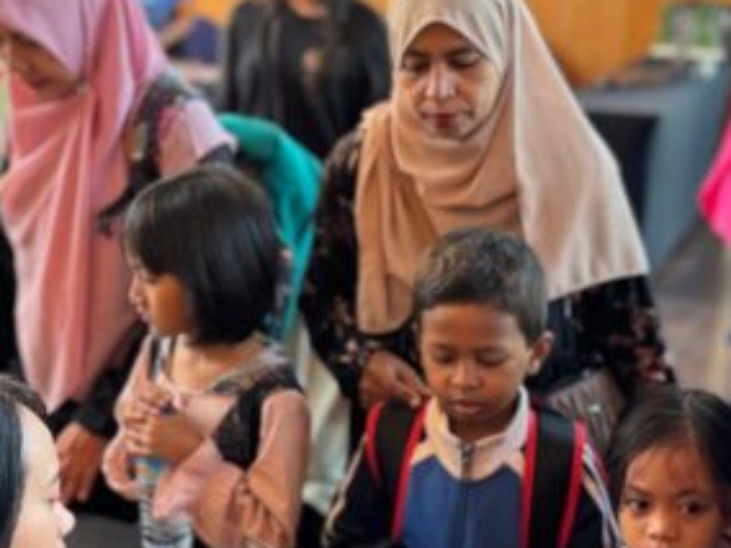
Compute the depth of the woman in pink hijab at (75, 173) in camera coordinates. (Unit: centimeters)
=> Approximately 207.7 cm.
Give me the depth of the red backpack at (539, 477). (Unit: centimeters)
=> Approximately 164.0 cm.
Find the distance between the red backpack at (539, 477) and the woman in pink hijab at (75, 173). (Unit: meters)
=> Approximately 0.826 m.
